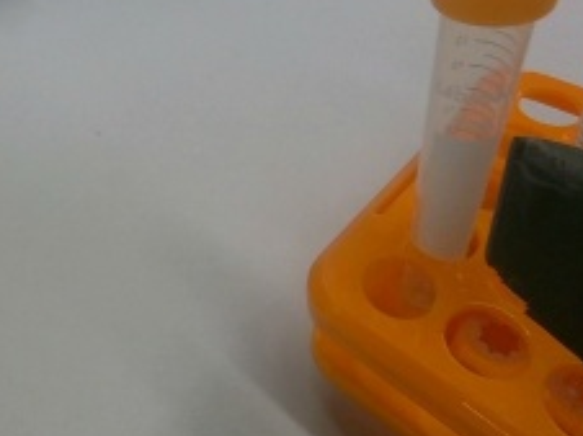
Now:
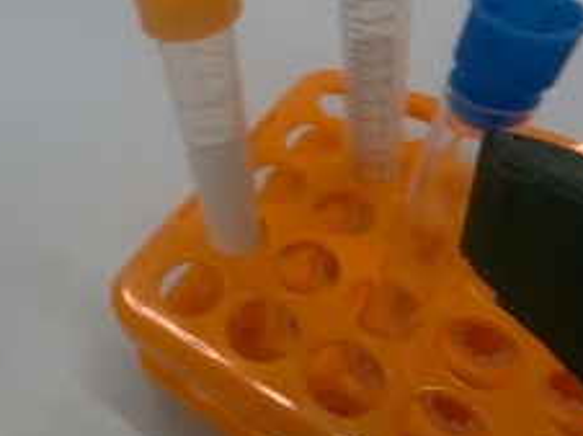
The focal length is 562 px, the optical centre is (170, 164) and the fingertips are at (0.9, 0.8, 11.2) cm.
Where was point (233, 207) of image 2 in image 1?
[460, 210]
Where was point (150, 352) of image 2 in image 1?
[348, 351]
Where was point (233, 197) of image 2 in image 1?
[466, 198]
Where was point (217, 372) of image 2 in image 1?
[437, 384]
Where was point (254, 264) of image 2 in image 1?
[468, 271]
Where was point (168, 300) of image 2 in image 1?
[372, 299]
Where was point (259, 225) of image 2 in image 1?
[473, 231]
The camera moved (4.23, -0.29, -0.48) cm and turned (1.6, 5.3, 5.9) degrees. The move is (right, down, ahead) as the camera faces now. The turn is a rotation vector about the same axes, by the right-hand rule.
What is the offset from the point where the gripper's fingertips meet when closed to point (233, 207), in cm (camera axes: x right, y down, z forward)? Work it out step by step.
Match in image 1: (460, 210)
Lens distortion: small
Corrected for the turn = (460, 210) rotated by (-1.6, -5.3, -5.9) degrees = (401, 197)
Parallax in x = 401 − 233 = 168 px
Pixels from centre = 401 − 170 = 231 px
Depth = (focal length × move right − pixels from centre × move ahead) ÷ parallax = (562 × 4.23 − 231 × (-0.48)) ÷ 168 = (2377.26 − (-110.88)) ÷ 168 = 2488.14 ÷ 168 = 14.8 cm
Right of the camera = (x − centre x) × depth ÷ focal length = (233 − 170) × 14.8 ÷ 562 = 1.7 cm
Down from the camera = (y − centre y) × depth ÷ focal length = (207 − 164) × 14.8 ÷ 562 = 1.1 cm
Offset = (right, down, depth) − fingertips = (1.7, 1.1, 14.8) − (0.9, 0.8, 11.2) = (0.8, 0.3, 3.6) cm
Between the fingers? no
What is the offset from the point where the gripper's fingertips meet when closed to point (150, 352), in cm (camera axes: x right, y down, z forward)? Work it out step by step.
Match in image 1: (348, 351)
Lens distortion: small
Corrected for the turn = (348, 351) rotated by (-1.6, -5.3, -5.9) degrees = (312, 347)
Parallax in x = 312 − 150 = 162 px
Pixels from centre = 312 − 170 = 142 px
Depth = (focal length × move right − pixels from centre × move ahead) ÷ parallax = (562 × 4.23 − 142 × (-0.48)) ÷ 162 = (2377.26 − (-68.16)) ÷ 162 = 2445.42 ÷ 162 = 15.1 cm
Right of the camera = (x − centre x) × depth ÷ focal length = (150 − 170) × 15.1 ÷ 562 = -0.5 cm
Down from the camera = (y − centre y) × depth ÷ focal length = (352 − 164) × 15.1 ÷ 562 = 5.1 cm
Offset = (right, down, depth) − fingertips = (-0.5, 5.1, 15.1) − (0.9, 0.8, 11.2) = (-1.4, 4.3, 3.9) cm
Between the fingers? no
